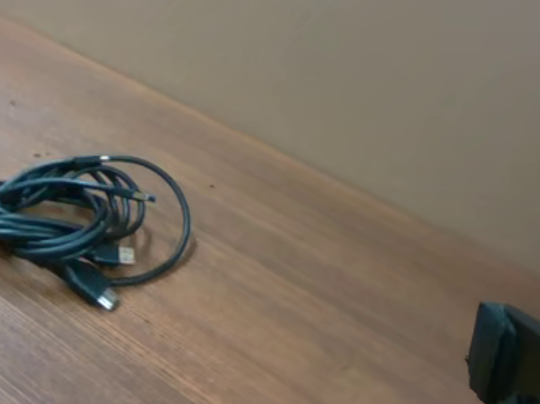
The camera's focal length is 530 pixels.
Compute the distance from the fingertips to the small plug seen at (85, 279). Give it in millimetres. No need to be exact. 273 millimeters.
